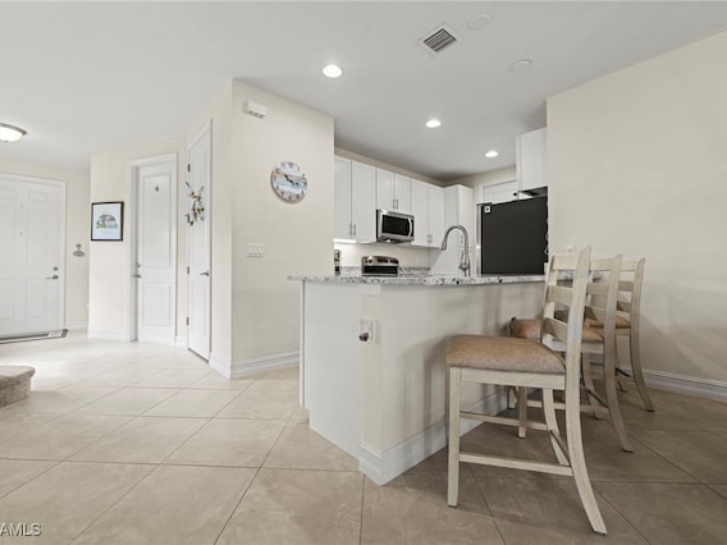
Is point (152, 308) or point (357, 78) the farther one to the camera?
point (152, 308)

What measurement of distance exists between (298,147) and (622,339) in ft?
10.8

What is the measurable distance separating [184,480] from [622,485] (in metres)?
1.82

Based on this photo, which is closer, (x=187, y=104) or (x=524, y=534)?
(x=524, y=534)

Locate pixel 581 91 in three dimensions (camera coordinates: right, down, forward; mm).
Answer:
(1926, -1601, 2738)

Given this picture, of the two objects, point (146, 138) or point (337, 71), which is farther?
point (146, 138)

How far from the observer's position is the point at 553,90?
283 cm

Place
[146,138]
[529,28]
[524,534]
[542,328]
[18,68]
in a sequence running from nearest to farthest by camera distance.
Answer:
[524,534]
[542,328]
[529,28]
[18,68]
[146,138]

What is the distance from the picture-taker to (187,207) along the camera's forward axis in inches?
142

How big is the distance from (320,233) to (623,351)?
9.41ft

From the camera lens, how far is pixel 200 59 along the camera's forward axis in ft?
7.89

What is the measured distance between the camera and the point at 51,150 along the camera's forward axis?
13.8 feet

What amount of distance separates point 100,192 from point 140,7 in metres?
3.30

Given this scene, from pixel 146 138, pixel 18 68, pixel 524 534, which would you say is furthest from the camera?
pixel 146 138

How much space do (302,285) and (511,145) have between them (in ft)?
12.0

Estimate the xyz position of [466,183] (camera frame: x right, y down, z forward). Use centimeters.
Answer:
(184, -160, 554)

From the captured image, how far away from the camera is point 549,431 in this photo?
134 cm

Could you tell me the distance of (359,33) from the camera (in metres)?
2.15

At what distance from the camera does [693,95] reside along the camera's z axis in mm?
2245

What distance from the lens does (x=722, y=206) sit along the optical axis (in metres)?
2.14

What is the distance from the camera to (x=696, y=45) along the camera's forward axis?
223cm

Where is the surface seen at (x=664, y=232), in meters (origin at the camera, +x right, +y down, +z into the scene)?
(2.28, -0.31, 2.35)

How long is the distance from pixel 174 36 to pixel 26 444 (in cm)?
263
